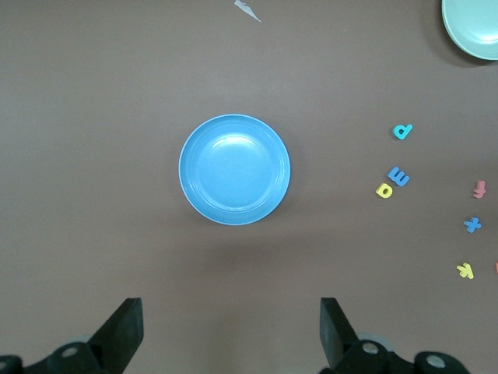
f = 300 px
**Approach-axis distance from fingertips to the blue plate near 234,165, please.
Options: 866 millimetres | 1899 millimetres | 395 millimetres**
395 millimetres

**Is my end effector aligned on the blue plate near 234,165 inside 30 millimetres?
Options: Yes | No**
No

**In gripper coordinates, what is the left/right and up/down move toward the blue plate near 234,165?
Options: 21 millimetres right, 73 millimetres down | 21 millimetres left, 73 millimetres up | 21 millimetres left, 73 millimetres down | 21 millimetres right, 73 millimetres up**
21 millimetres left, 73 millimetres up

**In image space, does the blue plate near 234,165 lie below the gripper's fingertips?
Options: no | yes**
no

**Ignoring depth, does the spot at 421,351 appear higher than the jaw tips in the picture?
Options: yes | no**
no

